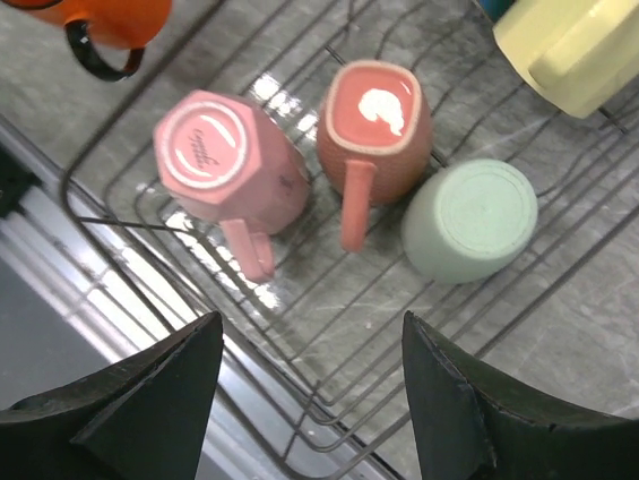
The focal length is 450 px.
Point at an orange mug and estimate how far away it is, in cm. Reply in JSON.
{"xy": [114, 23], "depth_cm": 25.7}
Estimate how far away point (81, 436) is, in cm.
6.6
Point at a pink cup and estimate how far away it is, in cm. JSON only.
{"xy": [230, 166], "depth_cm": 23.7}
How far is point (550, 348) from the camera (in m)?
0.346
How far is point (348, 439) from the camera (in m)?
0.363
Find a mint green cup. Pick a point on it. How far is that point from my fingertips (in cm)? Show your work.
Where the fingertips would meet: at (309, 324), depth: about 14.9 cm
Mint green cup: at (471, 217), depth: about 22.7 cm
Forward = object depth - fingertip depth = 22.7 - 14.9 = 7.8 cm
Right of the fingertips: about 8.0 cm
Down from the fingertips: about -4.5 cm
Straight-line distance = sqrt(forward^2 + right^2 + down^2) = sqrt(7.8^2 + 8.0^2 + (-4.5)^2) = 12.0 cm
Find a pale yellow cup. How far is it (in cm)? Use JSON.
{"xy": [577, 50], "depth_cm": 21.2}
